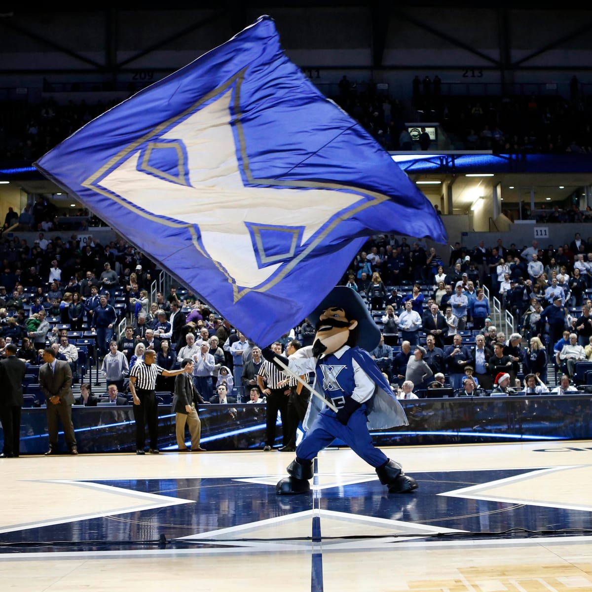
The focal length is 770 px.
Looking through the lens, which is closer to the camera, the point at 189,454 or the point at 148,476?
the point at 148,476

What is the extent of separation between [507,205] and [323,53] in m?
10.9

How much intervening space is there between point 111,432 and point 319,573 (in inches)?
408

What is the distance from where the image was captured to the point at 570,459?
1020cm

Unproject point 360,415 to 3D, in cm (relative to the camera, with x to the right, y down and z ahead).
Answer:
(59, 110, 709)

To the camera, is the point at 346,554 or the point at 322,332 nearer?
the point at 346,554

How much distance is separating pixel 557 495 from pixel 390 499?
1514 mm

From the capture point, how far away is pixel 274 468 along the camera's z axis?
10.1 meters

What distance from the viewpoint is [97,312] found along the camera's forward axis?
18.5 m

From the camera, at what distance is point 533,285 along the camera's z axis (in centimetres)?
2198

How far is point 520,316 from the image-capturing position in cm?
2067

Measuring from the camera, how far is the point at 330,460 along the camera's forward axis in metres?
11.3

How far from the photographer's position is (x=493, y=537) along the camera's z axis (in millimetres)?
5000

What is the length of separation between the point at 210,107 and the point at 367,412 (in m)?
3.15

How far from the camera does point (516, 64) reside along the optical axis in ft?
113

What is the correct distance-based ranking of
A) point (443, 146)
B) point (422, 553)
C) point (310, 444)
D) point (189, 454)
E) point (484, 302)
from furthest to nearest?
point (443, 146) > point (484, 302) > point (189, 454) > point (310, 444) > point (422, 553)

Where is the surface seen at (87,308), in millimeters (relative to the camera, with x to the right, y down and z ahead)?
(-5398, 325, 19828)

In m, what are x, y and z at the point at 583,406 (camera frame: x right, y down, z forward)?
(5.22, 2.00, 13.94)

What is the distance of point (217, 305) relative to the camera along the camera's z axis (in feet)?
19.3

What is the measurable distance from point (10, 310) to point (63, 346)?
4288mm

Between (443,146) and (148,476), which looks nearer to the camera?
(148,476)

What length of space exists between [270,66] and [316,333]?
2.50 metres

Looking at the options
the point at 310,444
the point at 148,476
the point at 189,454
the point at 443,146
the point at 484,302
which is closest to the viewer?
the point at 310,444
